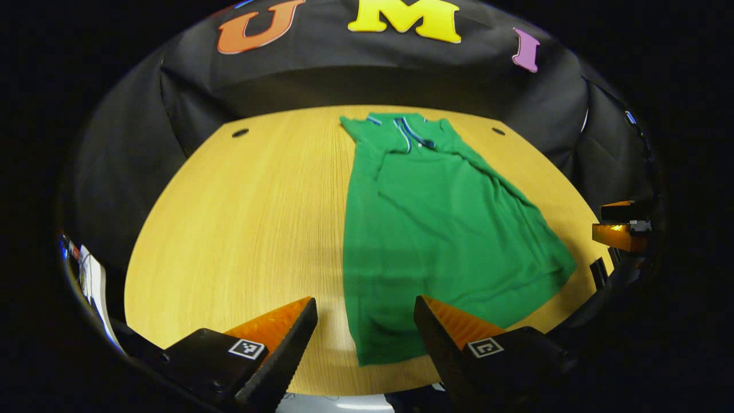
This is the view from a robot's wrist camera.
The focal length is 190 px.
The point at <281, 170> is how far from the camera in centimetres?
27.4
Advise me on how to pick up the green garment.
Pinch an edge and lift gently.
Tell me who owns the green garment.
I can't tell who owns it from the photo.
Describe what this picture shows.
A fisheye view from a gripper shows a garment laid out on a table, with black fabric and colourful letters behind it.
